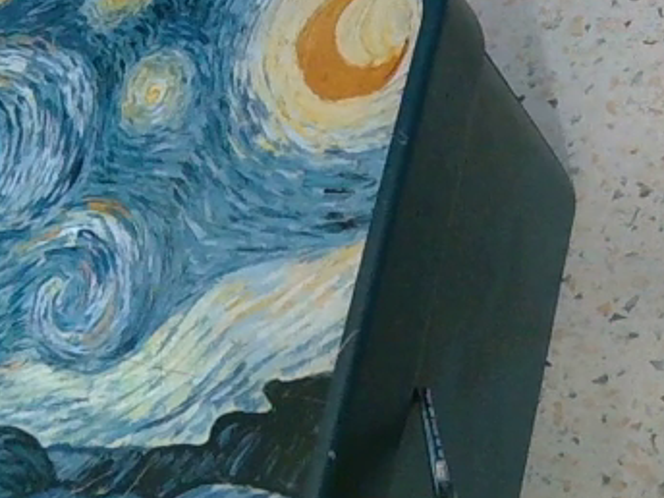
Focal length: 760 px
estimated depth of the thin key at (437, 456) = 98 millimetres
the spot at (441, 222) distance from viewpoint = 105 millimetres
the spot at (89, 207)-the spot at (278, 369) closer to camera = the spot at (278, 369)
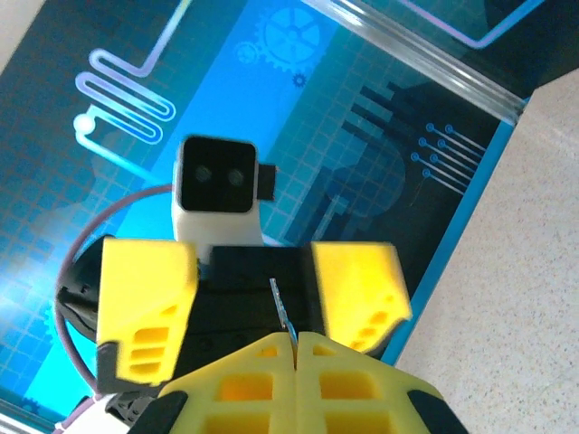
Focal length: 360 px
estimated depth of the spot at (486, 90) = 751 millimetres
the spot at (438, 359) distance from viewpoint = 559 millimetres
the spot at (537, 141)-the spot at (289, 23) closer to camera = the spot at (537, 141)
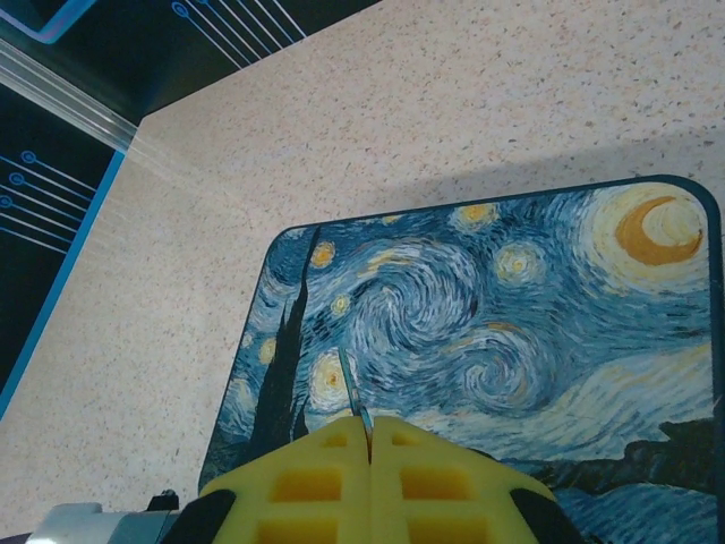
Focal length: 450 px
estimated depth of the spot at (492, 76) = 277 millimetres
the spot at (85, 229) distance from viewpoint = 686 millimetres
the spot at (501, 143)-the spot at (82, 237) closer to camera = the spot at (501, 143)
